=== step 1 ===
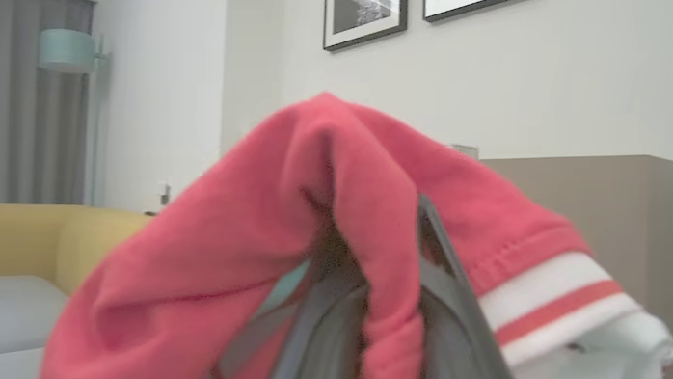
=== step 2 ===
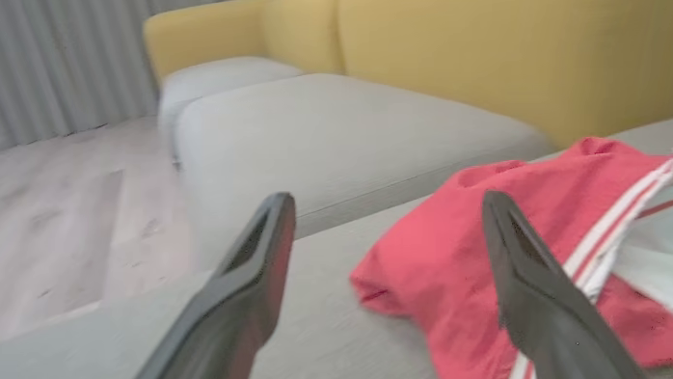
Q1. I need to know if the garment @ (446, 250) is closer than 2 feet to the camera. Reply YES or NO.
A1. YES

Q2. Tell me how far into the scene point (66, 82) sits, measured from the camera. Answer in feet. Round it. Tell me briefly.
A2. 11 feet or so.

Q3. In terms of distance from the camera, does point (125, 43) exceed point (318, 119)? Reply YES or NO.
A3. YES

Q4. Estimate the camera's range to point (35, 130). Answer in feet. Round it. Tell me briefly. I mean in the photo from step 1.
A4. It's 10 feet away.

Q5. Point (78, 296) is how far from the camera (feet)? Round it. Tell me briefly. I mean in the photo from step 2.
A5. 4 feet, roughly.

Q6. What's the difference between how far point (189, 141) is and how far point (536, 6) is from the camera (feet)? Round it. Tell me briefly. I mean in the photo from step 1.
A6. About 3 feet further away.

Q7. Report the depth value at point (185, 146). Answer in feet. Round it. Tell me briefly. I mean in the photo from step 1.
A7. About 7 feet.

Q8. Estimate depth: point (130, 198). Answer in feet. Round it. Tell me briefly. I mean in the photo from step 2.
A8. Its depth is about 6 feet.

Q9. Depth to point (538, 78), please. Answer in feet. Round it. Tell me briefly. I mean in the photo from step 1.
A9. 4 feet, roughly.

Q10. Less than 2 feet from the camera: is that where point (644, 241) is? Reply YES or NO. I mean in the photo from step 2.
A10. YES

